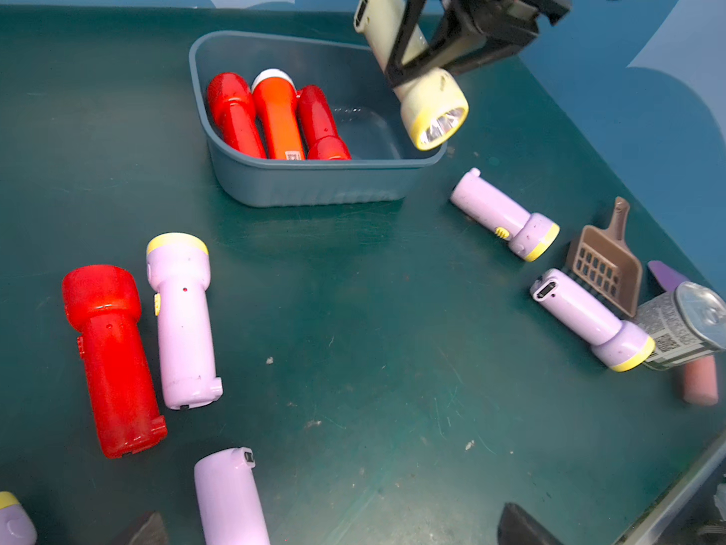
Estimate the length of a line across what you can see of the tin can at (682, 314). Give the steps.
Physical size ≈ 6.7 cm
Edge pixels: (675, 290), (696, 358)
Size in pixels = √((696 - 675)² + (358 - 290)²) = 71 px
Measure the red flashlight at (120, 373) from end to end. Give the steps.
Physical size ≈ 11.6 cm
Edge pixels: (92, 265), (140, 451)
Size in pixels = √((140 - 92)² + (451 - 265)²) = 192 px
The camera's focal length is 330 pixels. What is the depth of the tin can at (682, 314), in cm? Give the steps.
Depth = focal length · physical size / size in pixels = 330 · 6.7 / 71 = 31.1 cm
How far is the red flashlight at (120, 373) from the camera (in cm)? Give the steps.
Depth = focal length · physical size / size in pixels = 330 · 11.6 / 192 = 19.9 cm
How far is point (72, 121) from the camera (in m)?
0.307
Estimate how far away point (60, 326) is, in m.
0.241
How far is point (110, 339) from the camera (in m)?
0.212
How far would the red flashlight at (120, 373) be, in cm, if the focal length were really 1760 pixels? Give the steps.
Depth = focal length · physical size / size in pixels = 1760 · 11.6 / 192 = 106.3 cm
